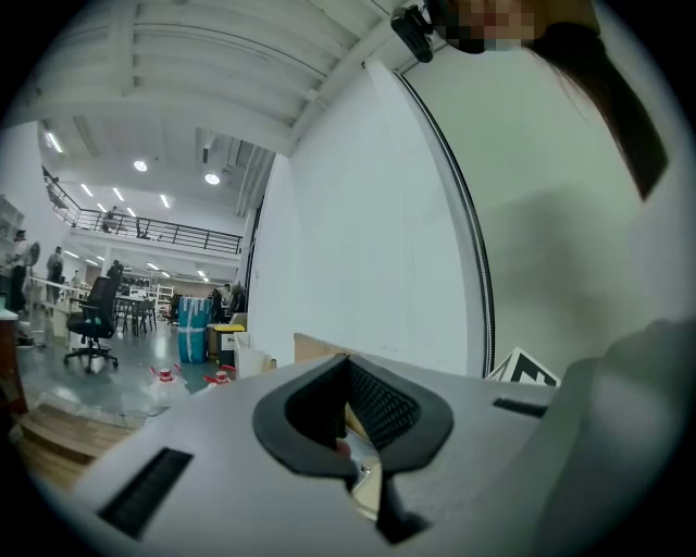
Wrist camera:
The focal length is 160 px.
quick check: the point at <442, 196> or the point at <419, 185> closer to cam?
the point at <442, 196>
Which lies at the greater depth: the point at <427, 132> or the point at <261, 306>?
the point at <261, 306>
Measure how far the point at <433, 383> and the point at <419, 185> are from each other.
0.383 meters
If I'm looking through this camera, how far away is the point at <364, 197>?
0.494 meters
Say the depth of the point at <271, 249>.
1.411 meters
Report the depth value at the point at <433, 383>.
0.067 meters
